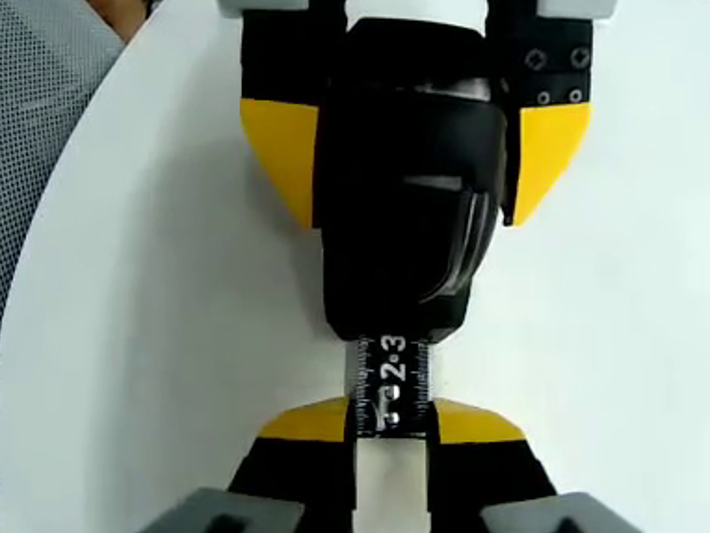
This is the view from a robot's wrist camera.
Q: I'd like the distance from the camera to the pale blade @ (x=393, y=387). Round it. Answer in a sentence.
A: The depth of the pale blade @ (x=393, y=387) is 5 in.
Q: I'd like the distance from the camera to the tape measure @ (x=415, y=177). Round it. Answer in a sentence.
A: The depth of the tape measure @ (x=415, y=177) is 3 in.
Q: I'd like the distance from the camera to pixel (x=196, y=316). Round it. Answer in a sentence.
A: The depth of pixel (x=196, y=316) is 6 in.
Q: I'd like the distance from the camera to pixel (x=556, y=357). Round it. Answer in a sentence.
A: The depth of pixel (x=556, y=357) is 5 in.
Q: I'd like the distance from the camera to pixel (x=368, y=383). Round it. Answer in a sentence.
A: The depth of pixel (x=368, y=383) is 5 in.
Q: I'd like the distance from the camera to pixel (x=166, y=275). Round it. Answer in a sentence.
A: The depth of pixel (x=166, y=275) is 6 in.
